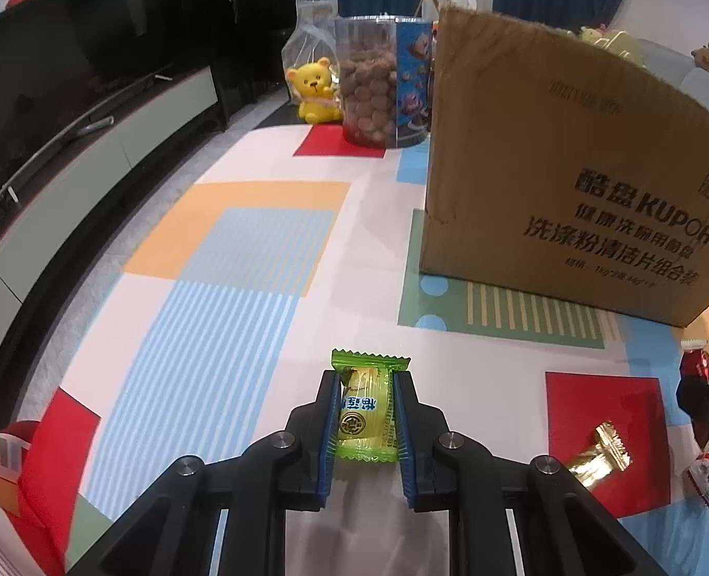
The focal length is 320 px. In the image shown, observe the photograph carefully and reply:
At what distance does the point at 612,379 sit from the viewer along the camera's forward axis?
0.443ft

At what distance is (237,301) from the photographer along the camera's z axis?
190 millimetres

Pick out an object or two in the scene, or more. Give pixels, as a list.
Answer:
- low grey cabinet [86,192]
- white wall [691,5]

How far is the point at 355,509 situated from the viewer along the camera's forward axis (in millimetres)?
113

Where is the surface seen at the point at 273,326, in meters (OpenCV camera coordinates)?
(-0.047, 0.021, 0.177)

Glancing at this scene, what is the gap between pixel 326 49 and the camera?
0.352 metres

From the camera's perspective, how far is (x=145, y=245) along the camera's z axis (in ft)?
0.784

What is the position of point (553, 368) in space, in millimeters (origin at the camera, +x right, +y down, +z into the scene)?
(109, 44, 146)

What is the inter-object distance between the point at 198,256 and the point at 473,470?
8.90 inches

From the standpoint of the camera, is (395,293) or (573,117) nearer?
(573,117)

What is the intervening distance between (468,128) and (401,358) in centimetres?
9.6

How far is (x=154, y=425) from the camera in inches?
5.47

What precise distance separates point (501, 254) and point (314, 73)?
0.319 meters

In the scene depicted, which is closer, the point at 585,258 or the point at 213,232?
the point at 585,258

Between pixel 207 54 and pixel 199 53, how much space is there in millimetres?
52

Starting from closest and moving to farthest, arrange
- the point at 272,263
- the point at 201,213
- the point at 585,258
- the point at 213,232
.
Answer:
the point at 585,258
the point at 272,263
the point at 213,232
the point at 201,213

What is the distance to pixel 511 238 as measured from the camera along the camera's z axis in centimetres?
14.8

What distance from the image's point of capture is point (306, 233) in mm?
226
